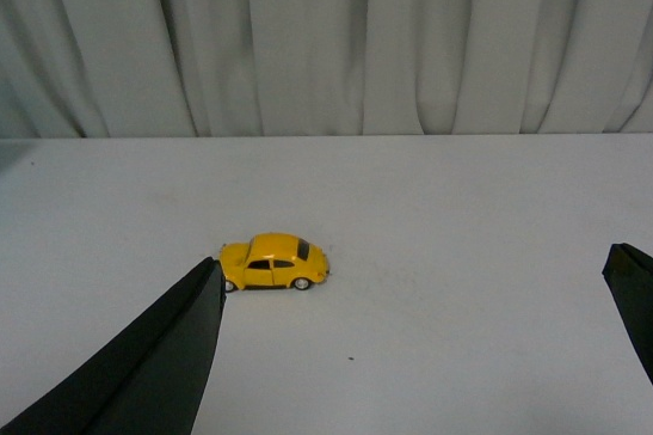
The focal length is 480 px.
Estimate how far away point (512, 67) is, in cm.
60.8
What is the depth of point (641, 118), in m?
0.66
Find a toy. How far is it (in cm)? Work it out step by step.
Location: (275, 261)
Edges: (273, 233), (275, 287)
Size in the image = √((275 - 273)² + (287 - 233)²) = 54 px
Actual size ≈ 4.7 cm
Depth = focal length × actual size / size in the image = 480 × 4.7 / 54 = 41.8 cm
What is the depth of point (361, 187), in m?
0.60
